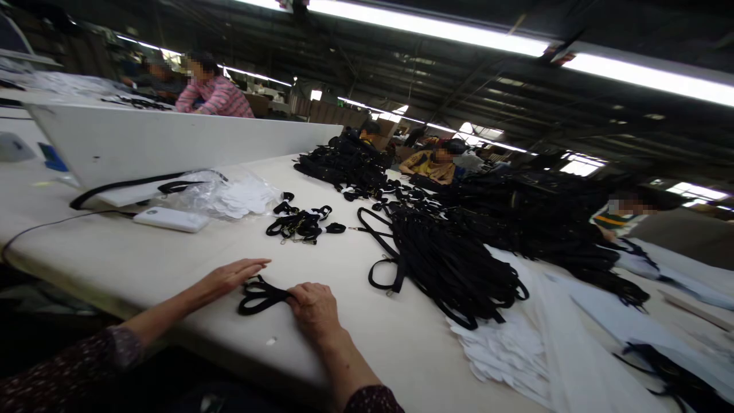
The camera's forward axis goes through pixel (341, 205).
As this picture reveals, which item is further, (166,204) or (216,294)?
(166,204)

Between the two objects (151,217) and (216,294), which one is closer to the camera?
(216,294)

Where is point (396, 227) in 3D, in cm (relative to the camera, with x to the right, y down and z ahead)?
(22.8, 11.9, 75.6)

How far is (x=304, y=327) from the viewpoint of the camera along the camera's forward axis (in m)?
0.340

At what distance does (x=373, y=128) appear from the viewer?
5.623ft

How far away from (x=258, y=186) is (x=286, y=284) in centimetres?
48.9

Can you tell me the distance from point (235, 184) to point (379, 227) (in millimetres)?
609

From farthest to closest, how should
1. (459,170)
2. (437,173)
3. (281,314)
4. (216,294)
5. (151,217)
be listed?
(459,170), (437,173), (151,217), (281,314), (216,294)

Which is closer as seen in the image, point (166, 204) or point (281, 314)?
point (281, 314)

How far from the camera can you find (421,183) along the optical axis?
154.6cm

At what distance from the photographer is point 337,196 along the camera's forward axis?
36.92 inches

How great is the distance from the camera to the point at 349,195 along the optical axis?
3.232ft

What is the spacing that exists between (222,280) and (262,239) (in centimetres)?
24.4

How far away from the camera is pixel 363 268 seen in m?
0.549

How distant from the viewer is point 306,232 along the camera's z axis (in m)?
0.620

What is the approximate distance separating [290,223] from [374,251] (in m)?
0.310

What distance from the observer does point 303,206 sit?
734 mm

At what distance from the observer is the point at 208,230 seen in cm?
51.8

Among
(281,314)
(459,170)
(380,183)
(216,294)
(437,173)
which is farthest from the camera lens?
(459,170)

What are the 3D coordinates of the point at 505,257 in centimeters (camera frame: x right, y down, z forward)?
(71.8, 29.8, 79.8)

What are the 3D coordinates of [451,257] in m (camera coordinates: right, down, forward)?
(0.353, 0.216, 0.583)

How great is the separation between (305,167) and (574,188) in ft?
4.275

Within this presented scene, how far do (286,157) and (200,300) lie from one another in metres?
1.180
